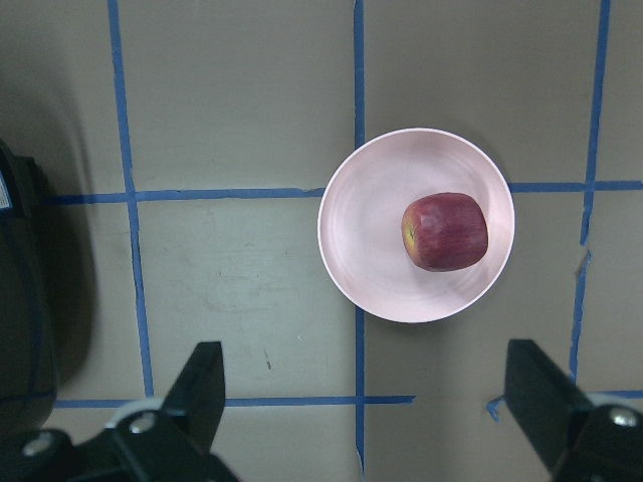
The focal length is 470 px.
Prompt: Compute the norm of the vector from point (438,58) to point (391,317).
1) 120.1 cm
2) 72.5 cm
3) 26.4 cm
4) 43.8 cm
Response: 3) 26.4 cm

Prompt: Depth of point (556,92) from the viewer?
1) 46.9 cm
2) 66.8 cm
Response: 1) 46.9 cm

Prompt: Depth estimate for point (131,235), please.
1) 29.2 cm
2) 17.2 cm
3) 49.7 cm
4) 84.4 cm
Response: 3) 49.7 cm

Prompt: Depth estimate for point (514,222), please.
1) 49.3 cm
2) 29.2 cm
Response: 1) 49.3 cm

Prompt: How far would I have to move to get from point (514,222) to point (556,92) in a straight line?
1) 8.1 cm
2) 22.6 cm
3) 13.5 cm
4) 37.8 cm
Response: 3) 13.5 cm

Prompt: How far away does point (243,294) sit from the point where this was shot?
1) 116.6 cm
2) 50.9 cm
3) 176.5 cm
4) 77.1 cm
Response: 2) 50.9 cm

